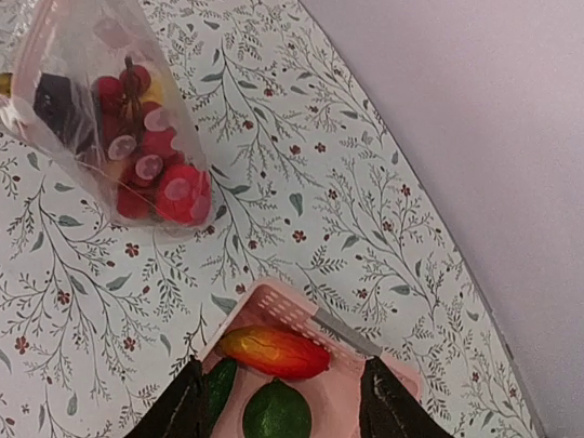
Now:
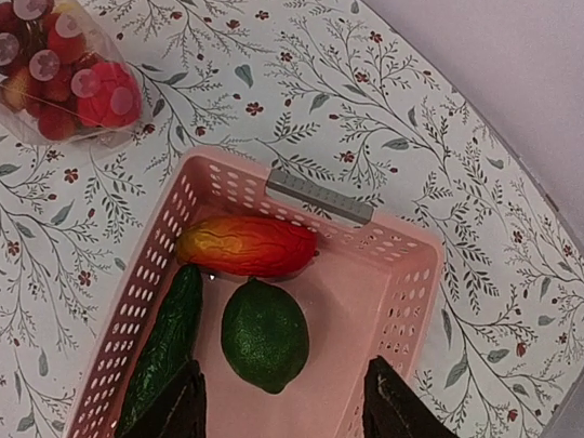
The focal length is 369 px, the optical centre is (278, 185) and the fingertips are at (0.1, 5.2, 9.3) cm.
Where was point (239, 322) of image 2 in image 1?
[267, 413]
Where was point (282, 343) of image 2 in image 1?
[296, 434]
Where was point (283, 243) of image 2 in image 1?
[308, 359]
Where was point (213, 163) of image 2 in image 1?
[274, 292]
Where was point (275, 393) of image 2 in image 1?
out of view
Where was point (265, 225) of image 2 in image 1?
[297, 342]
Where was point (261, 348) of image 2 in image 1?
[279, 435]
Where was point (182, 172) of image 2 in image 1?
[252, 294]
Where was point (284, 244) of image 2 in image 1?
[309, 360]
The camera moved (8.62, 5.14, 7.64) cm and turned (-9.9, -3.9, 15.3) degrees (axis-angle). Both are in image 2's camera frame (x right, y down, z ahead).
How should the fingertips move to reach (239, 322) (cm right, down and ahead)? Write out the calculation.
Same point in image 1: (267, 413)
Lens distortion: too large to triangulate
Depth: about 25.0 cm
Right of the camera: about -2.8 cm
Down from the camera: about 9.8 cm
From the fingertips = (right, down, depth) - fingertips = (-2.8, 9.8, 25.0) - (0.1, 5.2, 9.3) = (-2.9, 4.6, 15.7) cm
Between the fingers? no
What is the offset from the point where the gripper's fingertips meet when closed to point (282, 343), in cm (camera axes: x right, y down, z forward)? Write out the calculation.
Same point in image 1: (296, 434)
Lens distortion: too large to triangulate
Depth: about 24.4 cm
Right of the camera: about 0.3 cm
Down from the camera: about 11.1 cm
From the fingertips = (right, down, depth) - fingertips = (0.3, 11.1, 24.4) - (0.1, 5.2, 9.3) = (0.2, 5.9, 15.1) cm
Between the fingers? no
